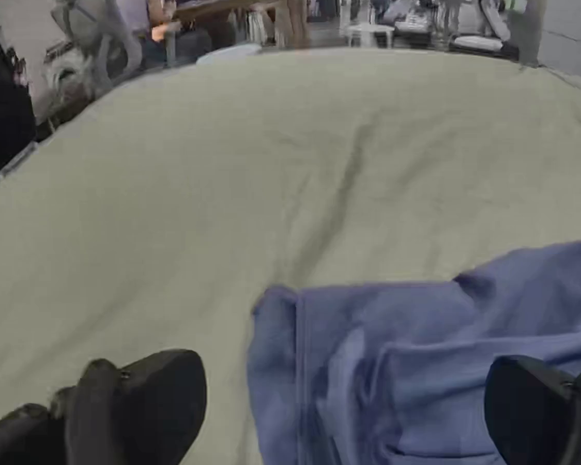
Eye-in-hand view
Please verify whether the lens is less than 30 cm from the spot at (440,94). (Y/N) N
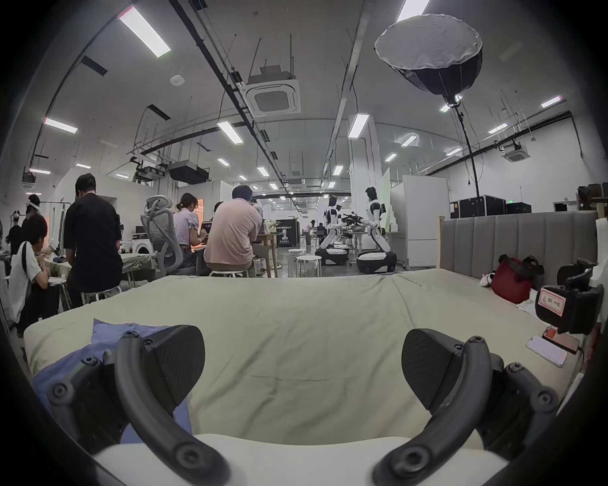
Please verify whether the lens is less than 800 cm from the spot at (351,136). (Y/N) Y
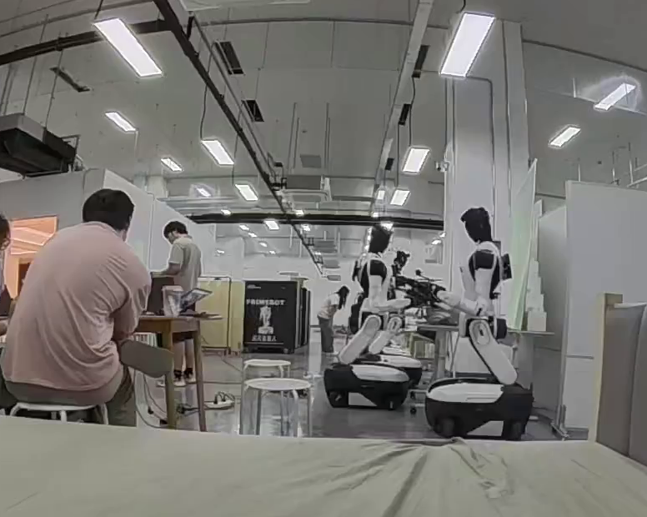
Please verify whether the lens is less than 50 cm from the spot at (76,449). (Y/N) N
